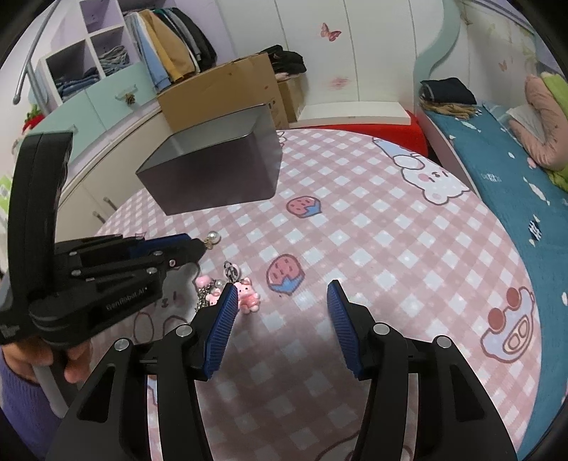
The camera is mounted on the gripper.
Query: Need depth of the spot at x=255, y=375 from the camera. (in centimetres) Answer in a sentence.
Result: In this image, the depth of the spot at x=255, y=375 is roughly 11.2 cm.
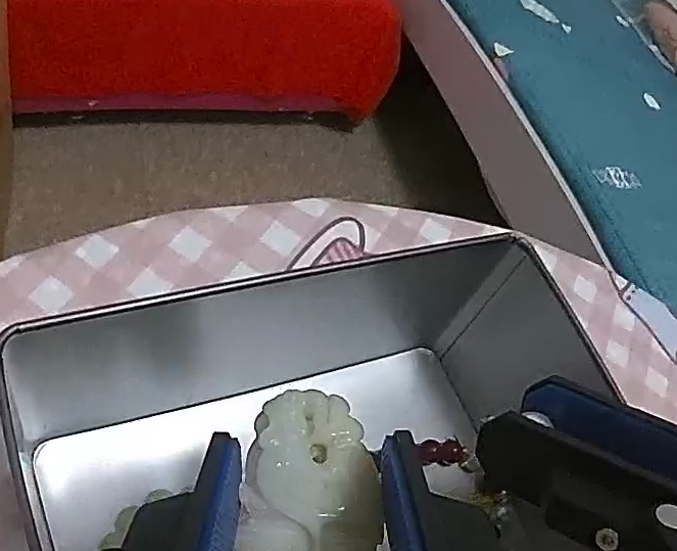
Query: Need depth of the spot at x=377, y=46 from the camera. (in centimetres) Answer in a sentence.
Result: In this image, the depth of the spot at x=377, y=46 is roughly 122.3 cm.
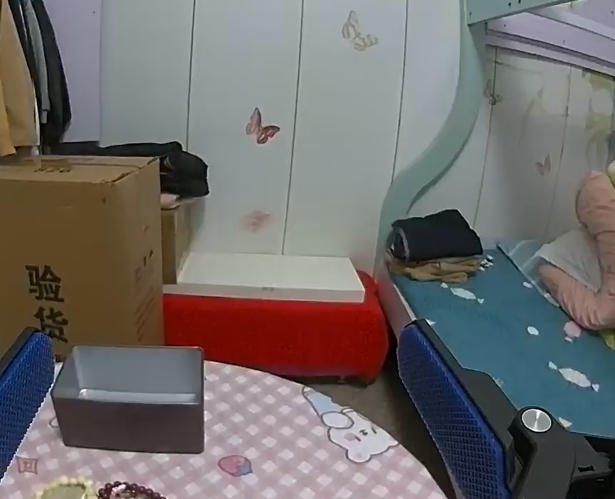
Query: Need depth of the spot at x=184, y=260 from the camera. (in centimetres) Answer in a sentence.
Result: In this image, the depth of the spot at x=184, y=260 is roughly 158.4 cm.
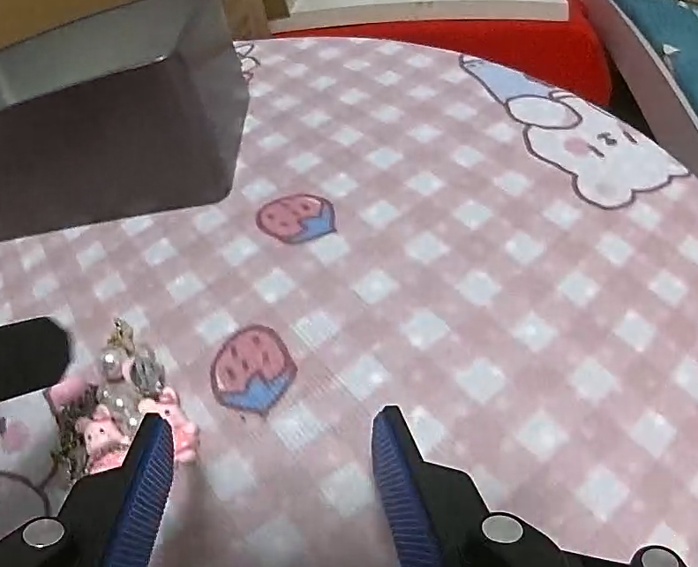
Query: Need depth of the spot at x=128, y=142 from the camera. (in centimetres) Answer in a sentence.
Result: In this image, the depth of the spot at x=128, y=142 is roughly 19.6 cm.
